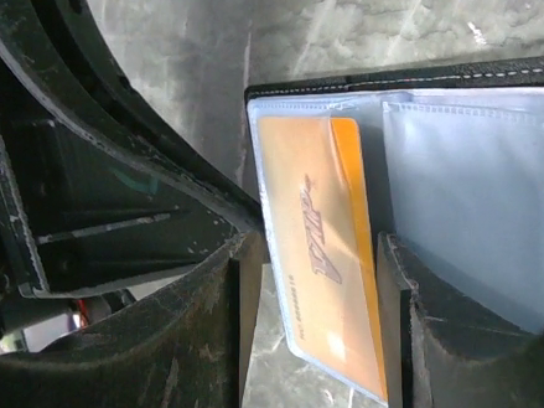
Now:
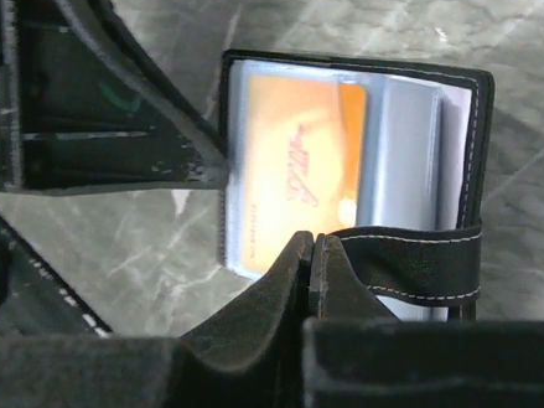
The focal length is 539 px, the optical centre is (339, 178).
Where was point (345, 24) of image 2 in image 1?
[356, 38]
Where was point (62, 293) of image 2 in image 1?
hidden
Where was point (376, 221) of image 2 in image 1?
hidden
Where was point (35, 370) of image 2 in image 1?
on the gripper
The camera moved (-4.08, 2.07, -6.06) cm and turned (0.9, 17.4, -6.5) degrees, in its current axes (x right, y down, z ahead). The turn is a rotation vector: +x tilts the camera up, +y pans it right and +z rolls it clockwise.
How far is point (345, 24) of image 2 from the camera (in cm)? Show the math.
Same point in image 1: (356, 38)
Lens distortion: small
With the camera's turn undone = (356, 38) rotated by (-0.9, -17.4, 6.5) degrees = (205, 36)
Disparity in x = 205 - 345 = -140 px
Pixels from centre = 205 - 339 = -134 px
Depth = (focal length * move right - pixels from centre * move ahead) / disparity = (539 * (-4.08) - (-134) * (-6.06)) / (-140) = (-2199.12 - 812.04) / (-140) = -3011.16 / (-140) = 21.5 cm
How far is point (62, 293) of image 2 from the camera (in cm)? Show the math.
Same point in image 1: hidden, so can't triangulate
Depth by eye ≈ 36.0 cm
